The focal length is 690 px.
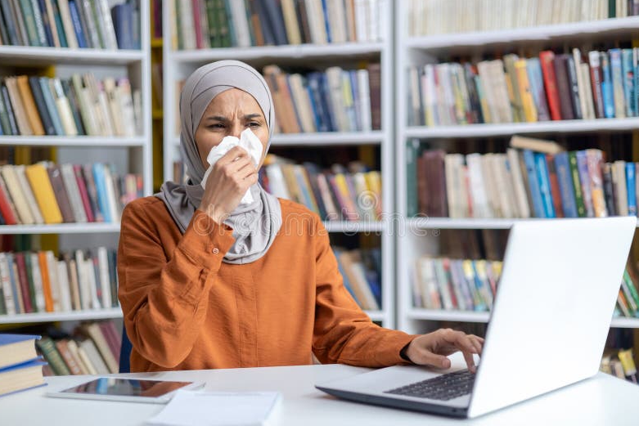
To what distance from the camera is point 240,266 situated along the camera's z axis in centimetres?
152

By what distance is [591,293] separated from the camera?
1.06 metres

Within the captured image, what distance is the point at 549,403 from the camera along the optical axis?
104 centimetres

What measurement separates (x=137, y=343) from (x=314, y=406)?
437mm

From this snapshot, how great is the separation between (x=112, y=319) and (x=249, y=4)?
143cm

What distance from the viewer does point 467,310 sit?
272cm

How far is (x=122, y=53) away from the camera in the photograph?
279 cm

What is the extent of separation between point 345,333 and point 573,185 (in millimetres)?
1434

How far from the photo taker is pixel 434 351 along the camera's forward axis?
4.09 feet

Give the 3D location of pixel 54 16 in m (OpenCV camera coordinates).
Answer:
(-1.06, -0.78, 2.76)

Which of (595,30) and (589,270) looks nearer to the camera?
(589,270)

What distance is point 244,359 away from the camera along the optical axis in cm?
149

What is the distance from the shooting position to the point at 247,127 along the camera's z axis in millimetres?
1555

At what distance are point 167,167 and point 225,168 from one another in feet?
5.21

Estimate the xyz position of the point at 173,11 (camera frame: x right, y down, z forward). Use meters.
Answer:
(-0.61, -0.84, 2.89)

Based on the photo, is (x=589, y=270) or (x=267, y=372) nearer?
(x=589, y=270)

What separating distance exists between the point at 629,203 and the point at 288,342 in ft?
5.12

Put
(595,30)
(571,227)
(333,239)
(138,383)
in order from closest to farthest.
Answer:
(571,227) → (138,383) → (595,30) → (333,239)

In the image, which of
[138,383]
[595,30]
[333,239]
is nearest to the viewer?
[138,383]

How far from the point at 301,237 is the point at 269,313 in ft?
0.67

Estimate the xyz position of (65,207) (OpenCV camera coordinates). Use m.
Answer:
(-1.02, -0.02, 2.77)

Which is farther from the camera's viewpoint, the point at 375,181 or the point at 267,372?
the point at 375,181

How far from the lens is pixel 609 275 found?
109cm
